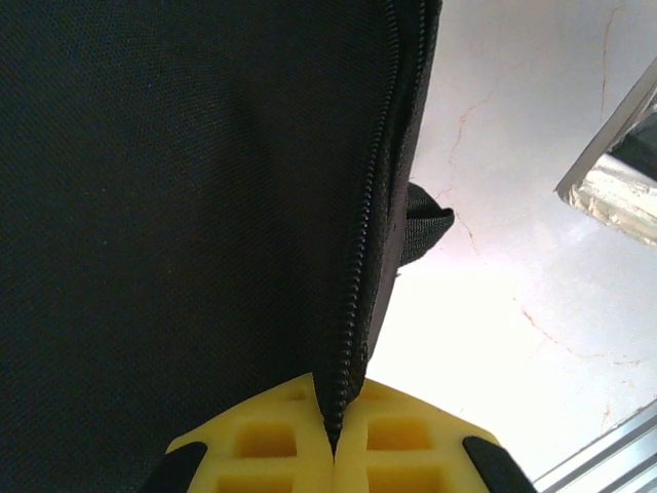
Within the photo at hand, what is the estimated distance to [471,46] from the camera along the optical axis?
0.846 feet

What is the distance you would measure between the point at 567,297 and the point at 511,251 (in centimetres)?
5.8

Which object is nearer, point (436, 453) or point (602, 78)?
point (436, 453)

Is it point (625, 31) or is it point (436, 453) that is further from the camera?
point (625, 31)

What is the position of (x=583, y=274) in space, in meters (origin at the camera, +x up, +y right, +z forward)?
(-0.021, 0.185, 0.291)

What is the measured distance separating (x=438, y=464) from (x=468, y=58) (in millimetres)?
262

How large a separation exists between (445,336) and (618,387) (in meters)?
0.152

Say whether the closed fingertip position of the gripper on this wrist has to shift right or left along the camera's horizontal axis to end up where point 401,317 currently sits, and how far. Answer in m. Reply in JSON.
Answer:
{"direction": "right", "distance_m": 0.048}

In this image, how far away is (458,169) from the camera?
26.6 centimetres

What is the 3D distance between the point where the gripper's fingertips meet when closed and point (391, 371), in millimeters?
194

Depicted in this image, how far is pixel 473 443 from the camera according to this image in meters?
0.062

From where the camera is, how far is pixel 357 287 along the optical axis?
0.084 m

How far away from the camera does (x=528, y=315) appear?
288mm

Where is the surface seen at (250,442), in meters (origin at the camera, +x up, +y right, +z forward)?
(-0.034, -0.014, 0.070)

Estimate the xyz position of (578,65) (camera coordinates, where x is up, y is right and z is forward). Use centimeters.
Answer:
(12.2, 16.9, 27.1)

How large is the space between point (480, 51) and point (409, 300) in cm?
16.9

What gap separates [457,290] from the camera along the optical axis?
0.277m

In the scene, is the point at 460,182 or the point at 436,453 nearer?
the point at 436,453

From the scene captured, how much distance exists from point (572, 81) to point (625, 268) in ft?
0.464

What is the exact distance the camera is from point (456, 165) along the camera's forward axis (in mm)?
266

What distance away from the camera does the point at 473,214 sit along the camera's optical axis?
0.892 ft

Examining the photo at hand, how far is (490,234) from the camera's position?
276mm

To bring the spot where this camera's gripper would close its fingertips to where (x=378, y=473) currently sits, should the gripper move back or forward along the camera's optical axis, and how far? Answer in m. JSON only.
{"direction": "back", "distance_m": 0.035}

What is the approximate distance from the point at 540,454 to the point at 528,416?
35 mm

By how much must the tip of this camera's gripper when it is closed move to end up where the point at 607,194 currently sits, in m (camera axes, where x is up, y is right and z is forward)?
(0.051, 0.086, 0.032)
